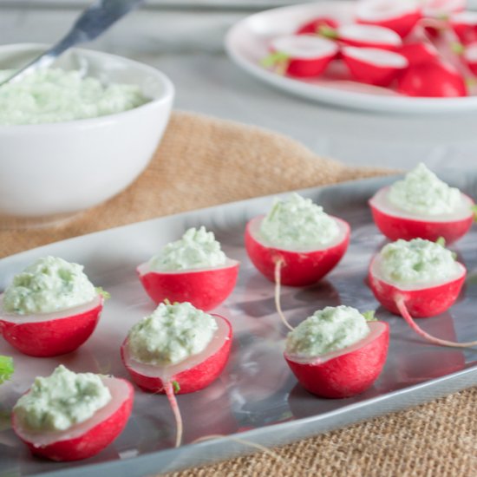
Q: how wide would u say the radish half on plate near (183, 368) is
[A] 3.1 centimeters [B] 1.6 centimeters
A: [A] 3.1 centimeters
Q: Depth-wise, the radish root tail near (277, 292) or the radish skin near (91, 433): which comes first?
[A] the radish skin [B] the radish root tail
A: [A] the radish skin
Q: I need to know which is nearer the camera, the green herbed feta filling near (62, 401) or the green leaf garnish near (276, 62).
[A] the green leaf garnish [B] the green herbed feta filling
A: [B] the green herbed feta filling
